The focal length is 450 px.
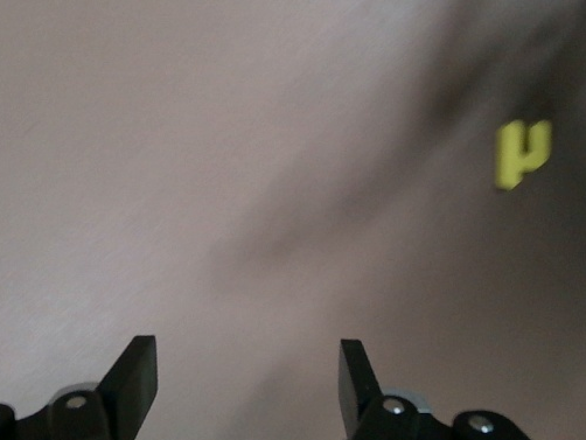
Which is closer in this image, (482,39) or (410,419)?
(410,419)

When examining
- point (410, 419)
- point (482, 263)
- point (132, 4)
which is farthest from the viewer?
point (482, 263)

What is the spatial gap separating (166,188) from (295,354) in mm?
114

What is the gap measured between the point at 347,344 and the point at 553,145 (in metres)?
0.18

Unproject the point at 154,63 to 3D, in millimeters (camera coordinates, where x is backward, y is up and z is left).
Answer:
(-233, 83, 73)

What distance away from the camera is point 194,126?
0.24 m

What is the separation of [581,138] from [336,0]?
0.500 ft

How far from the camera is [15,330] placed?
9.50 inches

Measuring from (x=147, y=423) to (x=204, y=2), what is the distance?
0.23m

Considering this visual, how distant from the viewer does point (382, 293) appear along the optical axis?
0.25m

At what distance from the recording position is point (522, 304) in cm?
25.4

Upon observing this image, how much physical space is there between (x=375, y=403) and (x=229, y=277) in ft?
0.46

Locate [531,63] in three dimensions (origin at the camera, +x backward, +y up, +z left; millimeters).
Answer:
(-244, 84, -128)

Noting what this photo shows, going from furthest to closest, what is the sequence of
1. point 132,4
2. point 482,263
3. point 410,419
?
point 482,263
point 132,4
point 410,419

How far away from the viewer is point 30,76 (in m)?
0.23

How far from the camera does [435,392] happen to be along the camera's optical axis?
0.26 metres

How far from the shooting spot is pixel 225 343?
248mm

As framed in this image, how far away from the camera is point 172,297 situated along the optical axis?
0.800 ft

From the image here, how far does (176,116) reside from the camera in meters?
0.24

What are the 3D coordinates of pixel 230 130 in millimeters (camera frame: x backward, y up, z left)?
(-238, 48, 33)

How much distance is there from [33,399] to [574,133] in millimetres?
330

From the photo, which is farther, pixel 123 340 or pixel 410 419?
pixel 123 340

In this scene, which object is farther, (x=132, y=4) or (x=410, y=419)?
(x=132, y=4)
